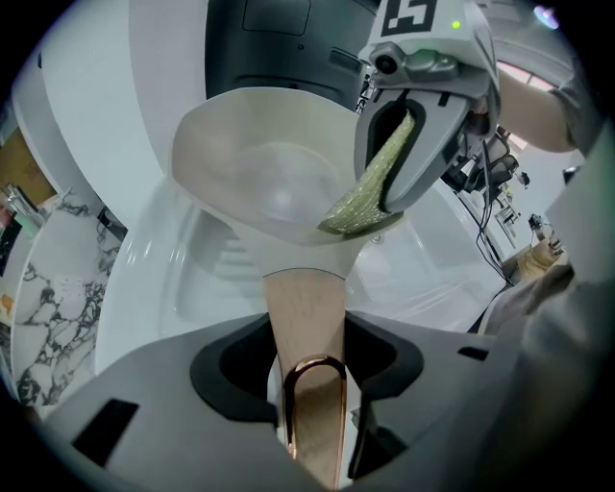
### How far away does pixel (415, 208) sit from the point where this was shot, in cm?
Pixel (415, 208) lies at roughly 41.9 cm from the camera.

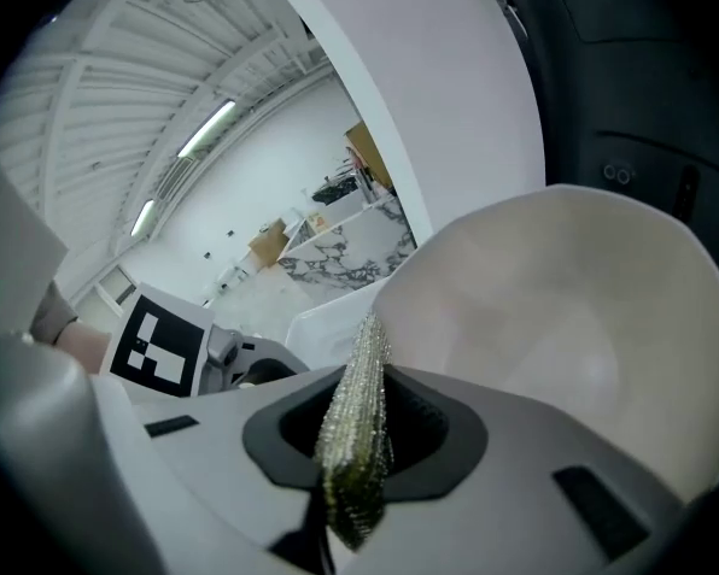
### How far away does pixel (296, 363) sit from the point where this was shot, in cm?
Pixel (296, 363) lies at roughly 19.2 cm from the camera.

